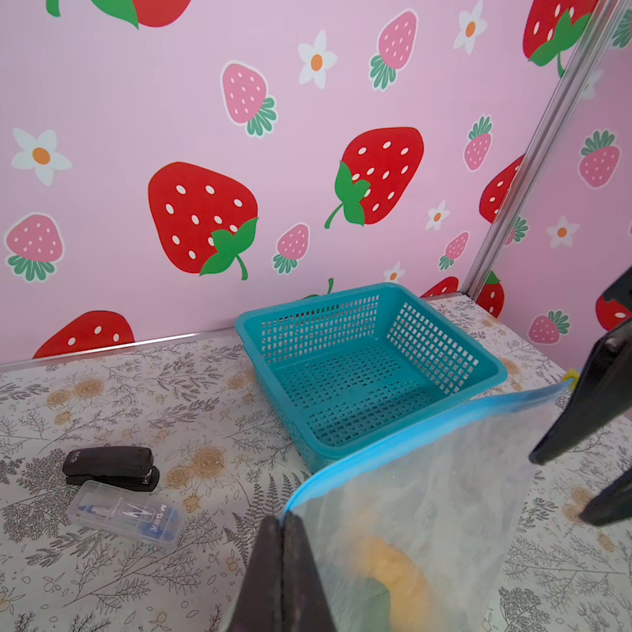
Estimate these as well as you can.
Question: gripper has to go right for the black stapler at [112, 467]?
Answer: No.

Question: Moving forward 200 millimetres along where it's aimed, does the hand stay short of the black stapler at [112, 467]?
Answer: Yes.

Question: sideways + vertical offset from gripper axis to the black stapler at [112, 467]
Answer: 194 millimetres to the left and 229 millimetres down.

